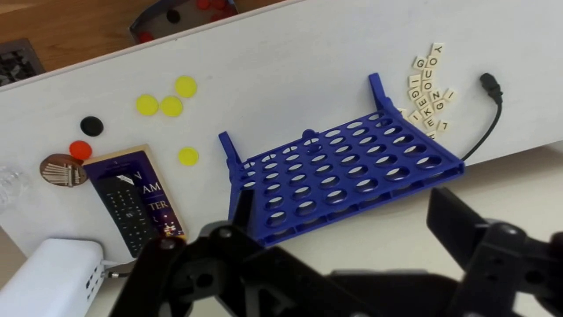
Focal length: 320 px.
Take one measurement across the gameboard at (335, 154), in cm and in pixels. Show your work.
Actual size: about 25.6 cm
Opposite edges: (231, 193), (413, 126)
Apparent size = sqrt((413 - 231)^2 + (193 - 126)^2) = 194 px
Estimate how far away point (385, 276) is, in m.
0.096
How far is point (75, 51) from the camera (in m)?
1.049
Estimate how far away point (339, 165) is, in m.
0.403
